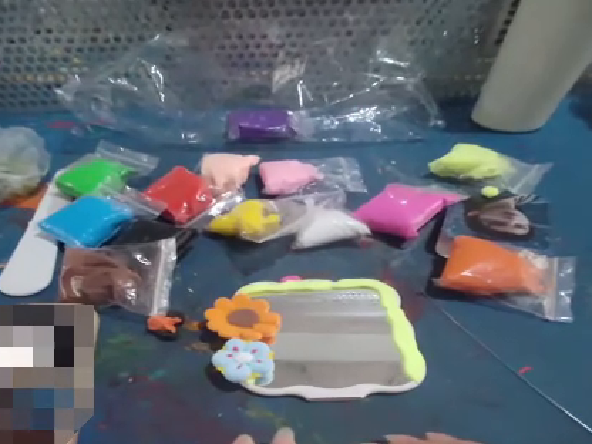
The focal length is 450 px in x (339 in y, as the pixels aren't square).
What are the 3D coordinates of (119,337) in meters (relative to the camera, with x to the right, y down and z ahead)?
(-0.102, 0.085, 0.241)

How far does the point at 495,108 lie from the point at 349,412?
41.1 centimetres

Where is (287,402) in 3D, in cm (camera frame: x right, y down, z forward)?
(-0.3, 11.8, 20.7)

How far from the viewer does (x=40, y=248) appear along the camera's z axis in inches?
11.91

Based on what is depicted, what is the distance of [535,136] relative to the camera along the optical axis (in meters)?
0.50

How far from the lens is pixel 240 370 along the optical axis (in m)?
0.21

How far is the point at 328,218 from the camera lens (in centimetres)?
32.6

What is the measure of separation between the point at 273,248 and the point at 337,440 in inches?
6.95

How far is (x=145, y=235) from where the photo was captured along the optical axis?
29.5cm

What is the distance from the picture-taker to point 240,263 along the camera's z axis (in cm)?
30.9

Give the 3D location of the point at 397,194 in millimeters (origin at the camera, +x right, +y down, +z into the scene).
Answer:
(72, -23, 363)

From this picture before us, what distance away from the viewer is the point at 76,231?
0.31m

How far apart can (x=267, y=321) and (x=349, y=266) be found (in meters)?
0.09

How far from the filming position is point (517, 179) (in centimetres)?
39.9

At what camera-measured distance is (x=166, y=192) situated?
13.73 inches

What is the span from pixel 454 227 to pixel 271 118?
232mm
